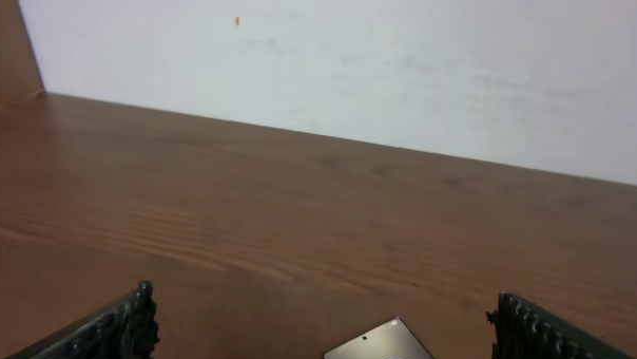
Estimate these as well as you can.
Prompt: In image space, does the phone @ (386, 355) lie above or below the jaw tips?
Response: The phone @ (386, 355) appears below the jaw tips in the shot.

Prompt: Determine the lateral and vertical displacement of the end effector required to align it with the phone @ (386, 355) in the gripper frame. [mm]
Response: Move the gripper 40 mm right and 151 mm down.

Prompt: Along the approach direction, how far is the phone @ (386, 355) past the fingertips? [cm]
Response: That'd be 10.5 cm.

